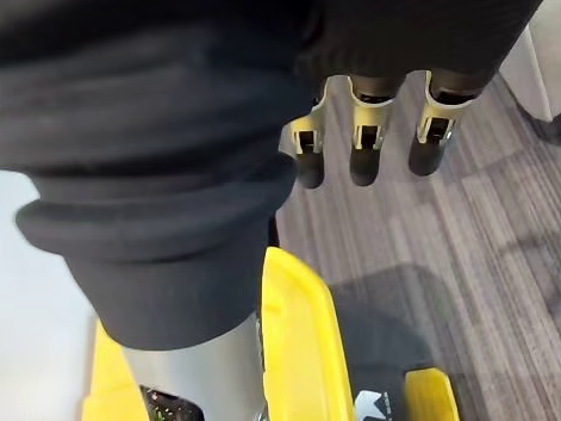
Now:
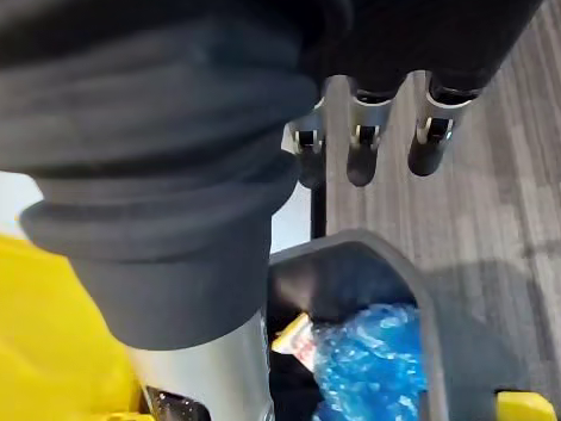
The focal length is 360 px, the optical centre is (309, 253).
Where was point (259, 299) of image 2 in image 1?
on the gripper
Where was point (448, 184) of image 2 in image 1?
[377, 193]
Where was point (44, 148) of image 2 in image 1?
on the gripper
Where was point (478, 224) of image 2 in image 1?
[406, 223]
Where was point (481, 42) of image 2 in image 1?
on the gripper
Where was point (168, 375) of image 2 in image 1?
on the gripper
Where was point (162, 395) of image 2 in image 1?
on the gripper
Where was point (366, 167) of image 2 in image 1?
on the gripper
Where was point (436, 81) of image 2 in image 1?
on the gripper
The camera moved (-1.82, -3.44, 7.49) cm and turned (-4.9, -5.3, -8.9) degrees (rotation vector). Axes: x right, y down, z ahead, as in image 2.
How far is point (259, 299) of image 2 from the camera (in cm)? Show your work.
Same point in image 1: it moves with the camera, so can't triangulate
Depth ≈ 7.0 cm
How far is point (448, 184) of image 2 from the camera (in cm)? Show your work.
Same point in image 1: (377, 193)
Lens distortion: small
With the camera's turn undone = (377, 193) rotated by (4.9, 5.3, 8.9) degrees = (425, 174)
Parallax in x = 425 − 448 = -23 px
Pixels from centre = 425 − 309 = 116 px
Depth = (focal length × move right − pixels from centre × move ahead) ÷ parallax = (360 × (-1.82) − 116 × 7.49) ÷ (-23) = (-655.2 − 868.84) ÷ (-23) = -1524.04 ÷ (-23) = 66.3 cm
